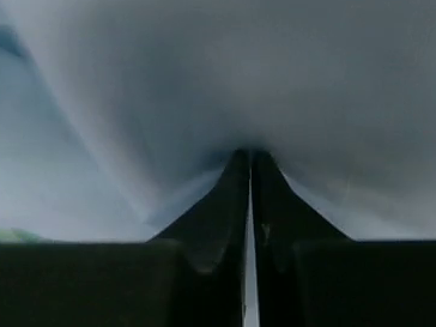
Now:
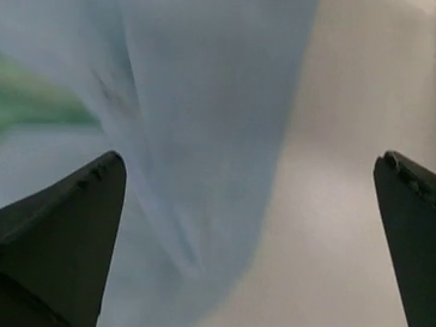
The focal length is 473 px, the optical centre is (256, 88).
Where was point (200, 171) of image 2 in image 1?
hidden
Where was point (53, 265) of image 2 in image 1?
on the gripper
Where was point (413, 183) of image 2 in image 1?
on the gripper
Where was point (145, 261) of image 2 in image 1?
out of view
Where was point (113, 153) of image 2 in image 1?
on the gripper
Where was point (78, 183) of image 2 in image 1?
on the gripper
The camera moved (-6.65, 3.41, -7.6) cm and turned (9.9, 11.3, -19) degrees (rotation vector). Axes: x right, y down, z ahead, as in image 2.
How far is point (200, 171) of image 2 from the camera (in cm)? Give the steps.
In image 1: hidden, so can't triangulate
Estimated depth ≈ 26.1 cm
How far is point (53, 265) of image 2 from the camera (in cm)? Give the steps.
In image 1: it moves with the camera, so can't triangulate
Estimated depth ≈ 9.4 cm
